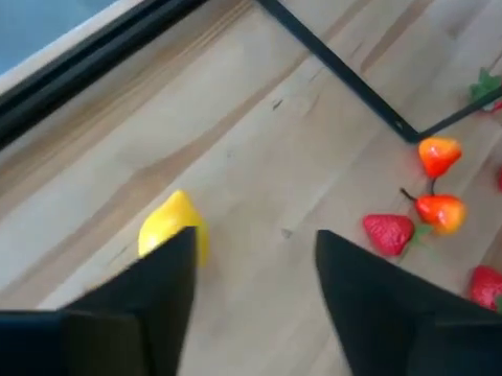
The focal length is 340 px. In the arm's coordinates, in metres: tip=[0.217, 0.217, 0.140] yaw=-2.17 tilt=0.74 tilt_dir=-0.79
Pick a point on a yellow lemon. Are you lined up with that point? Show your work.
Yellow lemon: at (166, 221)
Where the gripper would land if lowered straight down: (212, 289)
Offset right in the image ≈ -0.033 m
Offset up in the image ≈ 0.036 m
Image right, in the arm's axes = (cos(yaw), sin(yaw)) = (cos(-2.17), sin(-2.17)) = (-0.564, -0.826)
Image up, in the arm's axes = (-sin(yaw), cos(yaw)) = (0.826, -0.564)
Move = offset right * image right + offset up * image up = -0.033 * (-0.564, -0.826) + 0.036 * (0.826, -0.564) = (0.048, 0.007) m
Target = tip + move = (0.217, 0.217) + (0.048, 0.007) = (0.265, 0.224) m
Distance to move = sqrt(0.048^2 + 0.007^2) = 0.049 m
Lined up (within 0.02 m)? 0.049 >= 0.02, so no
